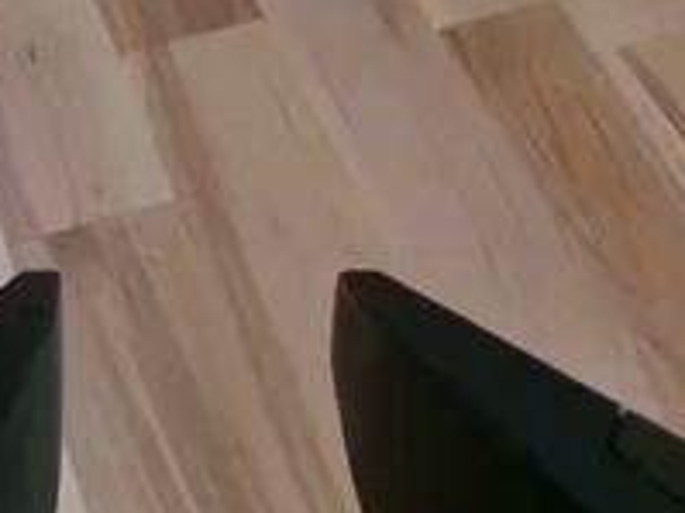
How far into the scene is the surface at 129,49, counting from the camera? Give it in mm. A rough figure will do. Answer in JSON.
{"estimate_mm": 299}
How far away does the surface at 191,442 sit from the point where this was shot? Give it in mm. A rough figure will do. Answer in JSON.
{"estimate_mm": 247}
How far does the surface at 462,449 lie from the point of view of this shot? Give it in mm. A rough figure will do. Answer in JSON.
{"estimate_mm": 81}
What's the extra depth of the surface at 590,77 beyond the surface at 211,318? Give it in mm. A rough figure will do. Answer in JSON.
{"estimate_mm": 55}
Camera-to-surface at 366,77 range? Give it in mm. A rough figure will do. Answer in JSON.
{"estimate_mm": 307}
Is the surface at 108,180 at less than 100 millimeters from the camera? Answer in JSON.
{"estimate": false}
Distance from the surface at 366,77 to the surface at 129,49? Give it in mm. A rough figure will do. Answer in JSON.
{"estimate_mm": 65}
How far apart, point to point, are the surface at 462,449 and the surface at 191,442? Give it in mm. A rough figure will do. Answer in JSON.
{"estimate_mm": 174}
